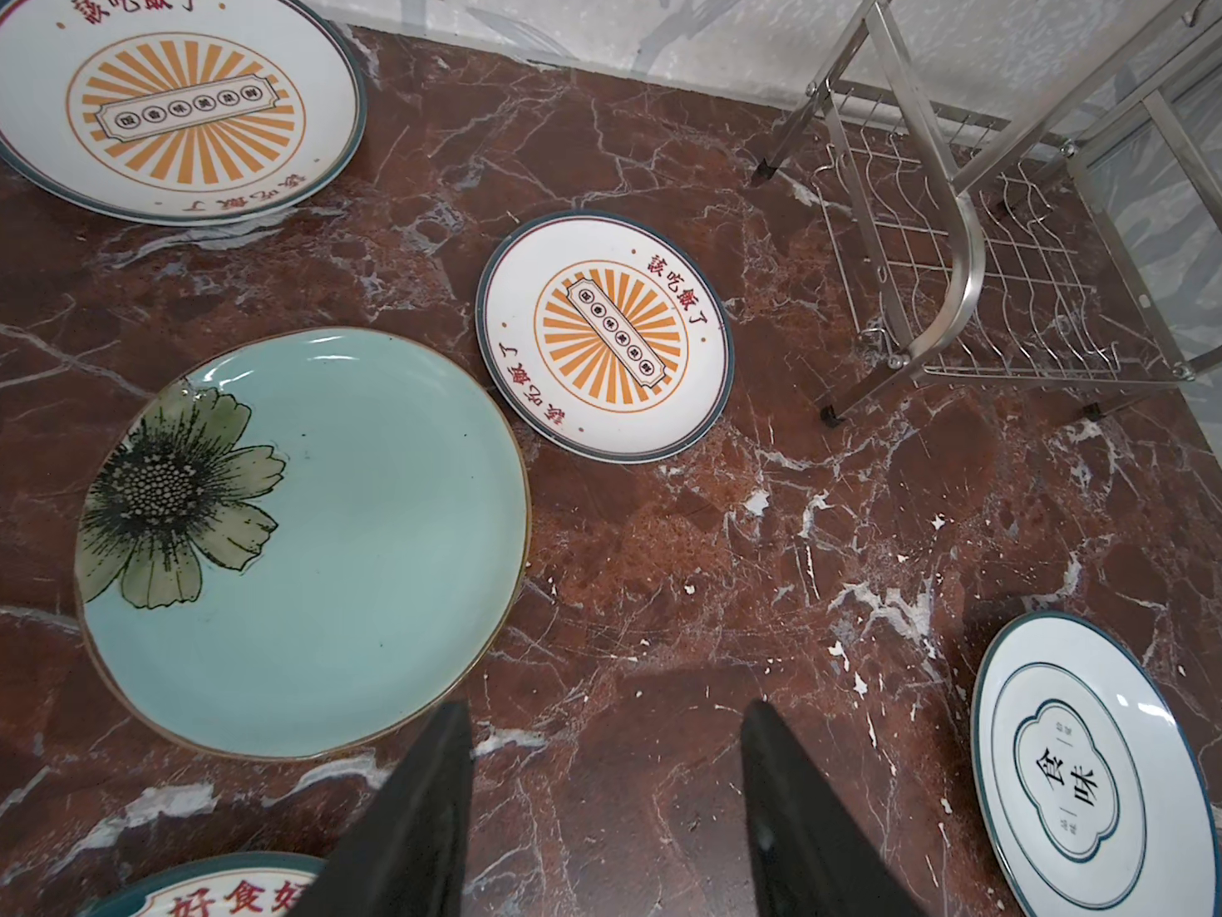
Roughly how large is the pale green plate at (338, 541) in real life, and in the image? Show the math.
Real size ≈ 19.3 cm
Edge pixels: (236, 349), (367, 740)
Size in pixels = sqrt((367 - 236)^2 + (740 - 349)^2) = 412 px
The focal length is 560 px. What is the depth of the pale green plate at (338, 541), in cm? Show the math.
Depth = focal length * real size / size in pixels = 560 * 19.3 / 412 = 26.2 cm
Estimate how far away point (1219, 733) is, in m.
0.446
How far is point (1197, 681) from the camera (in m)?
0.459
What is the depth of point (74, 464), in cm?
26.9
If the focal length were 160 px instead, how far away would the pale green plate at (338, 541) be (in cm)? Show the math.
Depth = focal length * real size / size in pixels = 160 * 19.3 / 412 = 7.5 cm
